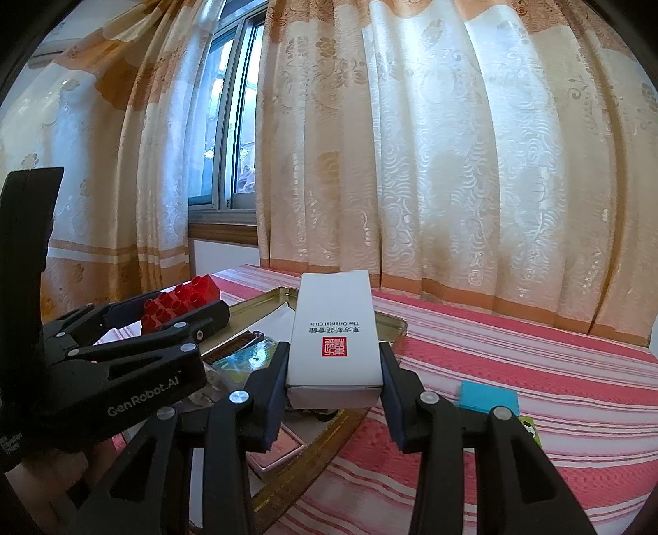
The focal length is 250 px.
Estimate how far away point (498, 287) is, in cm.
42.4
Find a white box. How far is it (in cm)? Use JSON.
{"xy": [334, 364], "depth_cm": 10.3}
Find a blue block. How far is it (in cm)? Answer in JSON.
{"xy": [476, 396], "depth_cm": 18.7}
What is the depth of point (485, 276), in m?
0.42
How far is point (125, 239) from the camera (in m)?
0.83
